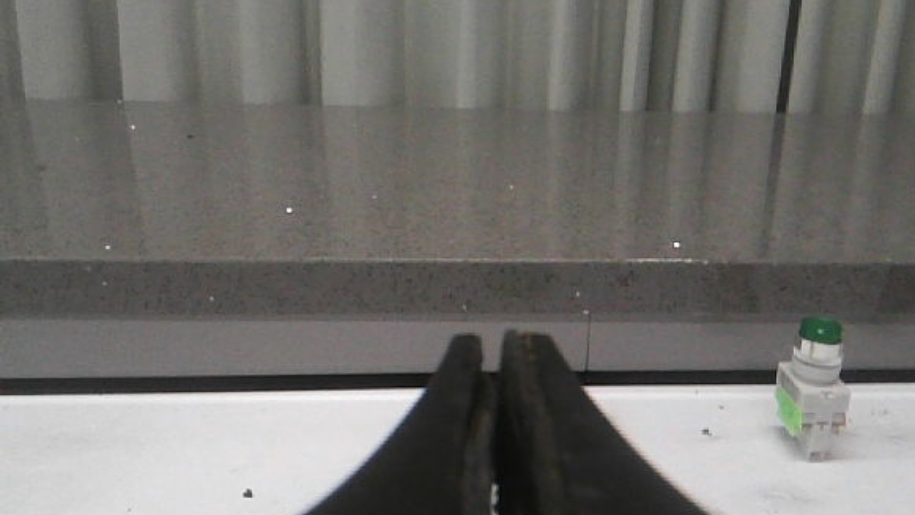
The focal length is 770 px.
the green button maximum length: 85 millimeters
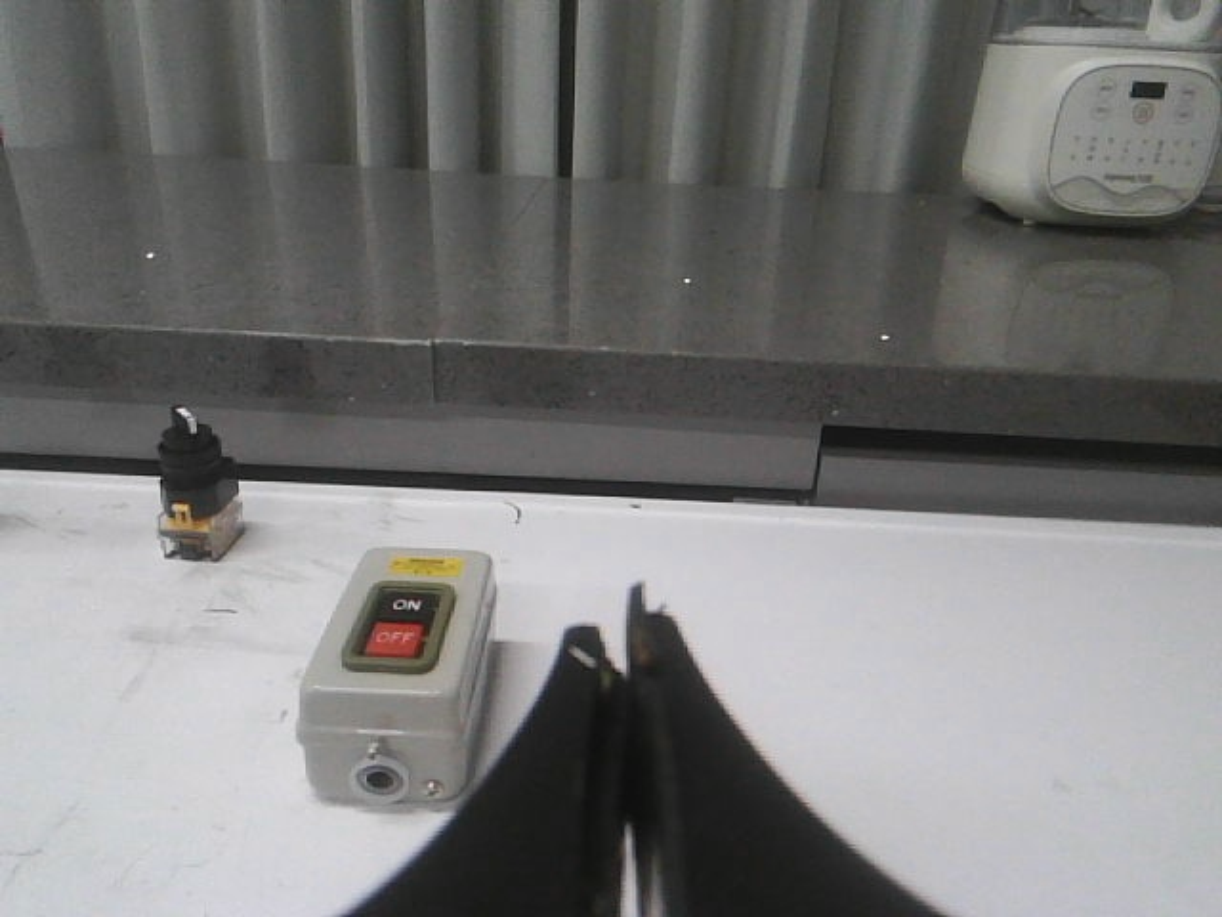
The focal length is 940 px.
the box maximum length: 105 millimeters
